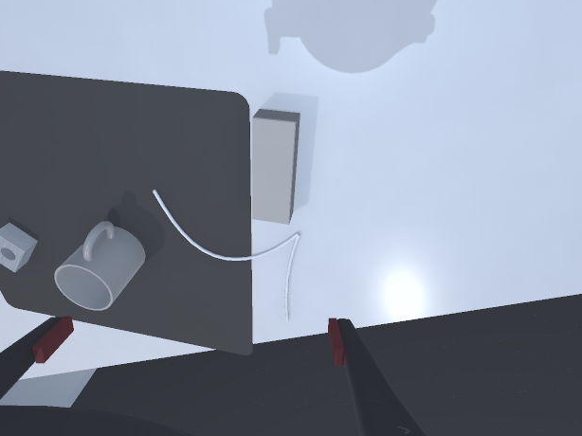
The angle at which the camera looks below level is 54 degrees.
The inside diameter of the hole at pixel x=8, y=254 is 24 millimeters.
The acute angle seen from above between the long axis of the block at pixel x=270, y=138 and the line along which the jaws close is 88 degrees.
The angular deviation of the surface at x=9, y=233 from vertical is 0 degrees.
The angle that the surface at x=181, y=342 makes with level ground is 2 degrees.
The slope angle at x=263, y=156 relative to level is 0 degrees.
